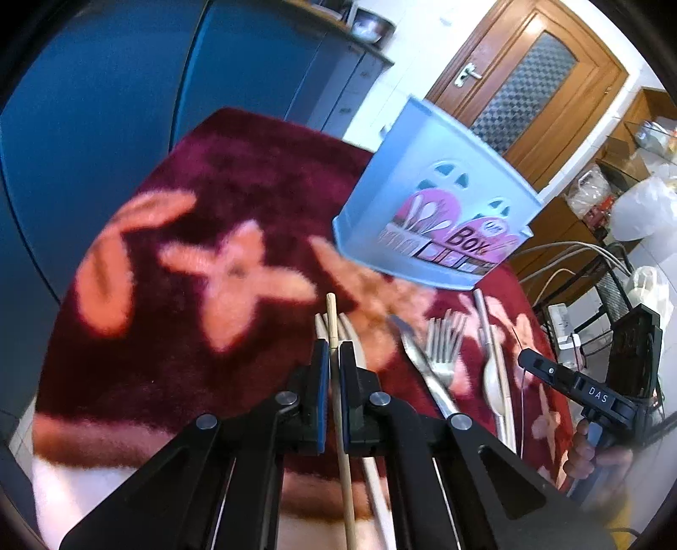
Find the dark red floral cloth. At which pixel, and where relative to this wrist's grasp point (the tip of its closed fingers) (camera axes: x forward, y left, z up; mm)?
(204, 177), offset (68, 120, 129)

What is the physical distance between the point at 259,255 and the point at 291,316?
0.050 m

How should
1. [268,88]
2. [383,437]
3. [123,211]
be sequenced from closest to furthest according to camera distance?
[383,437], [123,211], [268,88]

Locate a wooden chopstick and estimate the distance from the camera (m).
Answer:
[331,314], 0.143 m

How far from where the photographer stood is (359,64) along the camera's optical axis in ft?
2.818

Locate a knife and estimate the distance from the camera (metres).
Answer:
(416, 359), 0.170 metres

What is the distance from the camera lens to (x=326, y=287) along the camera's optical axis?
18.5cm

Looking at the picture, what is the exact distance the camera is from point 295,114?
0.809 m

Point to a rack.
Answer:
(592,270)

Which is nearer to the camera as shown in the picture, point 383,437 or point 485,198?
point 383,437

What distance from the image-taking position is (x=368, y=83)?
3.661 ft

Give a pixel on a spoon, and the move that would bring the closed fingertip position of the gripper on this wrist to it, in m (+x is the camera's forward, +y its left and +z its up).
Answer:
[492, 372], offset (0.064, -0.140, -0.047)

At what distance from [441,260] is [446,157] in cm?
10.6

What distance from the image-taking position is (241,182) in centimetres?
21.8

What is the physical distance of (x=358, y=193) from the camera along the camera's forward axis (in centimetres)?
21.2

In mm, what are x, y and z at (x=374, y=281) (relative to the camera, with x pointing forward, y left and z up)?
(213, -30, 0)

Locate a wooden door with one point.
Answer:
(528, 80)

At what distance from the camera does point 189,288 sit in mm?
130

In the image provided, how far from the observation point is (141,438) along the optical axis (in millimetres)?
73

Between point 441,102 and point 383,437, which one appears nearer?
point 383,437

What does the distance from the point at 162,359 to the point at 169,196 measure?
13.4cm

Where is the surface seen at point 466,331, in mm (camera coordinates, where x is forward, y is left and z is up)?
(227, -124, -48)

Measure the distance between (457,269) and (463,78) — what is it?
1.433 meters
